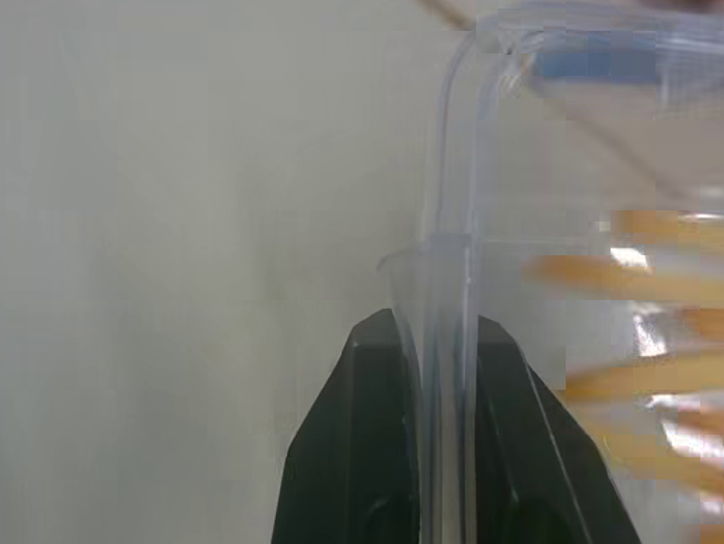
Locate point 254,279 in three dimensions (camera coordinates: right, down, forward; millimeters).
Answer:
(-29, 2, 153)

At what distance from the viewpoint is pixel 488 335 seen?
0.080 meters

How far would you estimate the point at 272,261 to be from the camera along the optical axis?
15.6 centimetres

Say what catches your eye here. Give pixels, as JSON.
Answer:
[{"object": "blue clip", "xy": [611, 68]}, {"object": "food container", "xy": [611, 222]}]

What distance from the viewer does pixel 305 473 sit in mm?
63

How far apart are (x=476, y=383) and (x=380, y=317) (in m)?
0.019

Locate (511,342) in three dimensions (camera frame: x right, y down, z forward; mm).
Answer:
(22, 10, 79)

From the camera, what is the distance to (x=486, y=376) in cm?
7.2

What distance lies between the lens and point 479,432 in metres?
0.069

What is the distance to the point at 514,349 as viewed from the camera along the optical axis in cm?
7.7

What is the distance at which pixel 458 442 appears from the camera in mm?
74

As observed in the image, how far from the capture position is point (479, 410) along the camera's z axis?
0.230 ft
